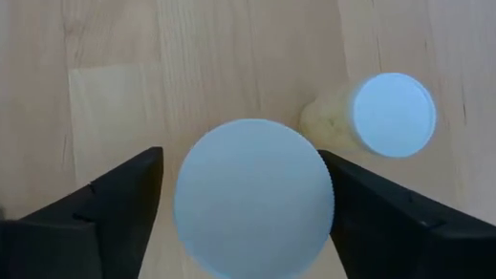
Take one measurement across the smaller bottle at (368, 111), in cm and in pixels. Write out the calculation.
Actual span ≈ 2.3 cm
Edge pixels: (365, 151), (371, 77)
Span in the image = √((371 - 365)² + (151 - 77)²) = 74 px
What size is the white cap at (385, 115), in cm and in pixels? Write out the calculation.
Actual span ≈ 2.6 cm
Edge pixels: (351, 115), (436, 115)
Span in the image = 436 - 351 = 85 px
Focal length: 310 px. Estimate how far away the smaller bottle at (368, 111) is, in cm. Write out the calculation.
Distance from the camera = focal length · actual span / span in the image = 310 · 2.3 / 74 = 9.6 cm
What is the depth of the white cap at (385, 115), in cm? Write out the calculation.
Distance from the camera = focal length · actual span / span in the image = 310 · 2.6 / 85 = 9.5 cm
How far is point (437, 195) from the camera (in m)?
0.15
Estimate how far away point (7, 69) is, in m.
0.15
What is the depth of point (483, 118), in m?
0.16
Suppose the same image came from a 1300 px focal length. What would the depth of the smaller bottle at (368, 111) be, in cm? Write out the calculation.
Distance from the camera = focal length · actual span / span in the image = 1300 · 2.3 / 74 = 40.4 cm
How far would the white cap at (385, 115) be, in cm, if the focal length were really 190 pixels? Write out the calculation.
Distance from the camera = focal length · actual span / span in the image = 190 · 2.6 / 85 = 5.8 cm
